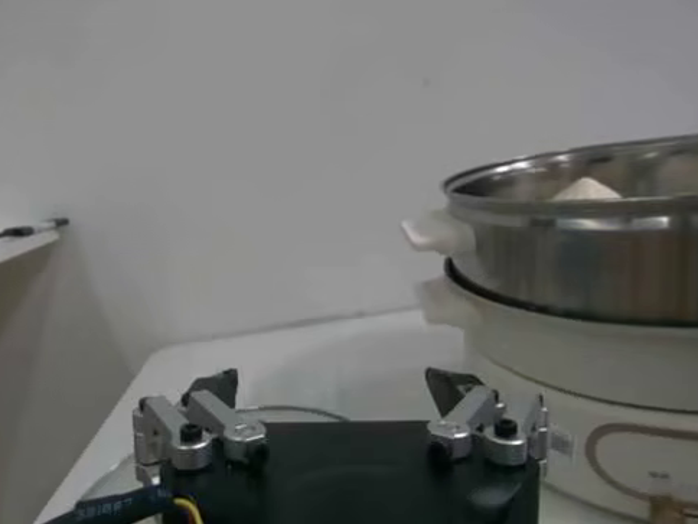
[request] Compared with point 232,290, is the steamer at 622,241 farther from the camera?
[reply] No.
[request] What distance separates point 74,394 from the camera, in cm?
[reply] 72.6 cm.
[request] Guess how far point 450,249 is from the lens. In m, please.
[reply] 0.356 m.
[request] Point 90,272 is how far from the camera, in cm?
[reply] 68.0 cm.
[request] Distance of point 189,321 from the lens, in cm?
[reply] 71.2 cm.
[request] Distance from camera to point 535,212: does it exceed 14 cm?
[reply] Yes.
